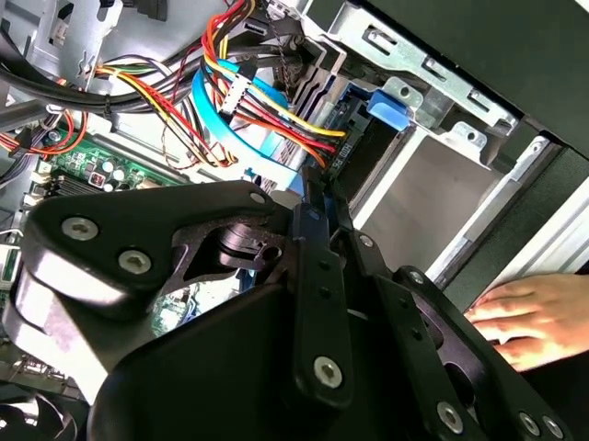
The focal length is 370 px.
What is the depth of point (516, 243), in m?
0.16
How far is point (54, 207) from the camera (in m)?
0.07
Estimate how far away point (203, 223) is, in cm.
9.2
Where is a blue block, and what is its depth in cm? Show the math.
Location: (385, 107)
Edge pixels: (370, 99), (408, 122)
Span in pixels = sqrt((408 - 370)^2 + (122 - 99)^2) = 44 px
Physical span: about 1.7 cm
Distance from the camera = focal length * physical span / span in pixels = 370 * 1.7 / 44 = 14.3 cm
